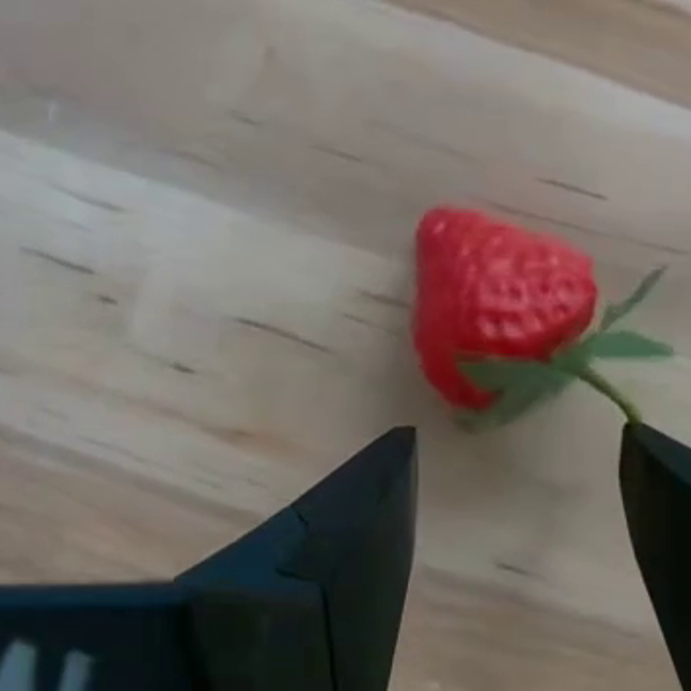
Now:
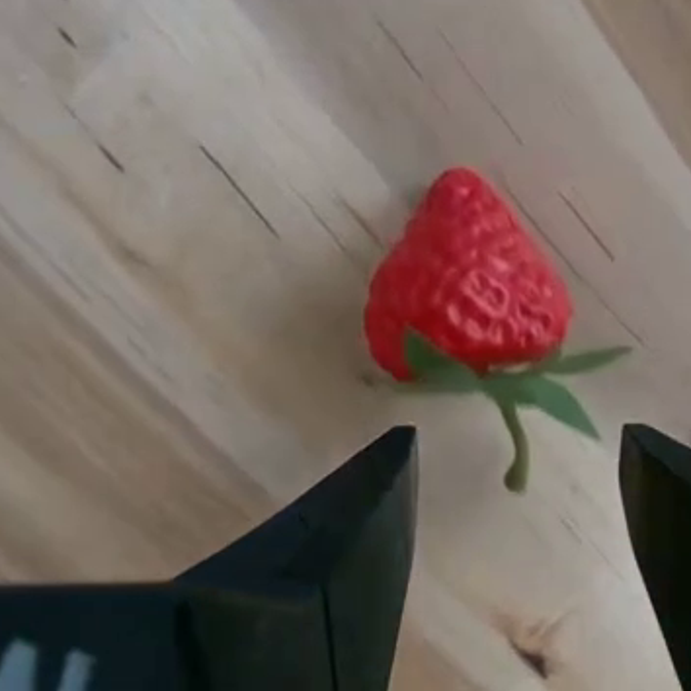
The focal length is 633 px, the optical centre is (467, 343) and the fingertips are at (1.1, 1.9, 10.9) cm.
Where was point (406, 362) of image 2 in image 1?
[476, 388]
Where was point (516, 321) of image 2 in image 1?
[542, 301]
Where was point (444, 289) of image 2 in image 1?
[467, 313]
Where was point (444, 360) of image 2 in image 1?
[505, 368]
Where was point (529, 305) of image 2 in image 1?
[546, 281]
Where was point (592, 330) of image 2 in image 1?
[623, 267]
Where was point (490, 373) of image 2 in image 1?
[554, 356]
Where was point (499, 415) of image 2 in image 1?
[587, 384]
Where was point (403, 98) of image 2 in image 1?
[361, 187]
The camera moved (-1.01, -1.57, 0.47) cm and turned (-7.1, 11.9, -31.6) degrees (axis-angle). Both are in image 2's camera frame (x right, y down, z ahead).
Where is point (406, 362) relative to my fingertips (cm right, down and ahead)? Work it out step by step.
In image 1: (476, 388)
Lens distortion: small
Corrected for the turn = (476, 388) rotated by (7.1, -11.9, 31.6) degrees = (345, 275)
Shift in y = 275 − 362 = -87 px
Pixels from centre = 275 − 343 = -68 px
Depth = (focal length × move down − pixels from centre × move ahead) / shift = (633 × (-1.57) − (-68) × 0.47) / (-87) = (-993.81 − (-31.96)) / (-87) = -961.85 / (-87) = 11.1 cm
Right of the camera = (x − centre x) × depth / focal length = (406 − 467) × 11.1 / 633 = -1.1 cm
Down from the camera = (y − centre y) × depth / focal length = (362 − 343) × 11.1 / 633 = 0.3 cm
From the fingertips = (right, down, depth) − fingertips = (-1.1, 0.3, 11.1) − (1.1, 1.9, 10.9) = (-2.2, -1.6, 0.2) cm
If I closed now, would that point be between the fingertips? maybe
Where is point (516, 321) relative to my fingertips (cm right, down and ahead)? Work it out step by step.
In image 1: (542, 301)
Lens distortion: small
Corrected for the turn = (542, 301) rotated by (7.1, -11.9, 31.6) degrees = (449, 236)
Shift in y = 236 − 321 = -85 px
Pixels from centre = 236 − 343 = -107 px
Depth = (focal length × move down − pixels from centre × move ahead) / shift = (633 × (-1.57) − (-107) × 0.47) / (-85) = (-993.81 − (-50.29)) / (-85) = -943.52 / (-85) = 11.1 cm
Right of the camera = (x − centre x) × depth / focal length = (516 − 467) × 11.1 / 633 = 0.9 cm
Down from the camera = (y − centre y) × depth / focal length = (321 − 343) × 11.1 / 633 = -0.4 cm
From the fingertips = (right, down, depth) − fingertips = (0.9, -0.4, 11.1) − (1.1, 1.9, 10.9) = (-0.2, -2.3, 0.2) cm
If I closed now, would that point be between the fingertips? no
